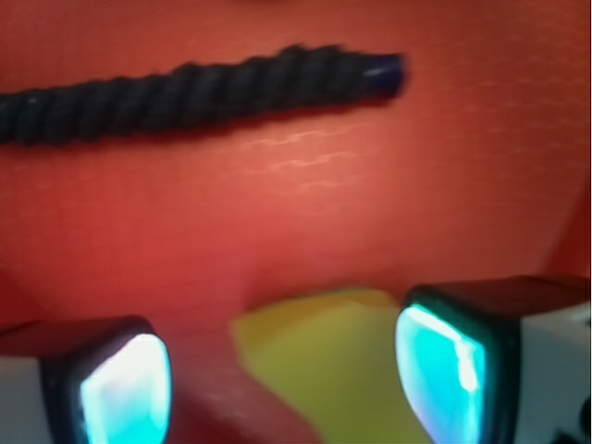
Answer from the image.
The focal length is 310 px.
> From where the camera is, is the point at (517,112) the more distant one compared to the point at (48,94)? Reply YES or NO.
YES.
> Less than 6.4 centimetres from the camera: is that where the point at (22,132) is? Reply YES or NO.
NO.
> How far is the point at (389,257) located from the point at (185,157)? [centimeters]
7.5
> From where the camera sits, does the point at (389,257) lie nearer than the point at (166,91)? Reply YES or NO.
NO.
